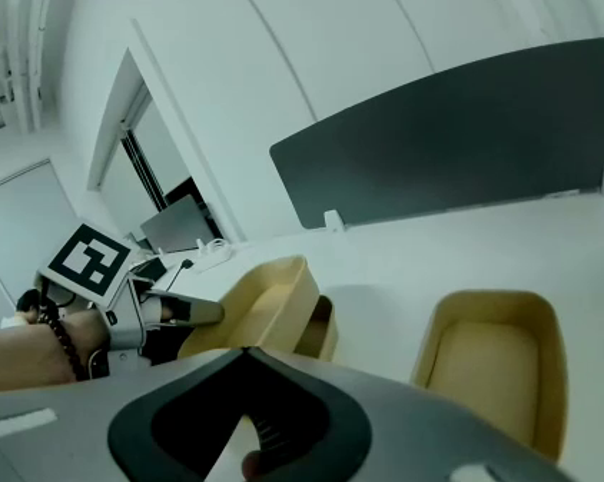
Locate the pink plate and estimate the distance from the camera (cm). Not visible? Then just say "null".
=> null
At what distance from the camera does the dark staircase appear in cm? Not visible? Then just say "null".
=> null
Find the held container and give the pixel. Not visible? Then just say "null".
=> [265, 295]
